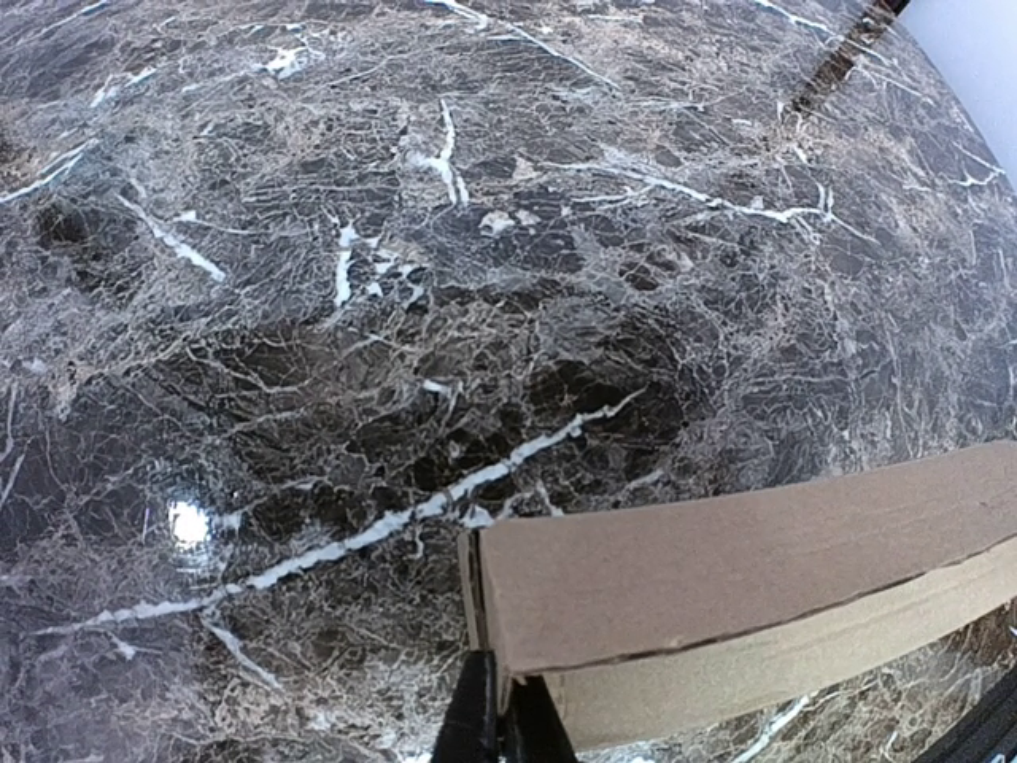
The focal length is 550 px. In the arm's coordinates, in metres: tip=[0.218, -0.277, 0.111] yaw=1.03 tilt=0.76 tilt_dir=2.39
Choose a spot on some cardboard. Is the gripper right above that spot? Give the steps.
Cardboard: at (672, 619)
Where the gripper would land: (451, 619)
Gap right in the picture ≈ 0.027 m
Gap up in the picture ≈ 0.009 m
Picture right, in the arm's axes = (cos(yaw), sin(yaw)) = (cos(1.03), sin(1.03)) = (0.515, 0.857)
Picture up, in the arm's axes = (-sin(yaw), cos(yaw)) = (-0.857, 0.515)
Move = gap right × picture right + gap up × picture up = 0.027 × (0.515, 0.857) + 0.009 × (-0.857, 0.515) = (0.006, 0.028) m
New position = tip + move = (0.218, -0.277) + (0.006, 0.028) = (0.224, -0.249) m
Distance to move = √(0.006² + 0.028²) = 0.029 m
Lined up (within 0.02 m)? 0.029 ≥ 0.02, so no
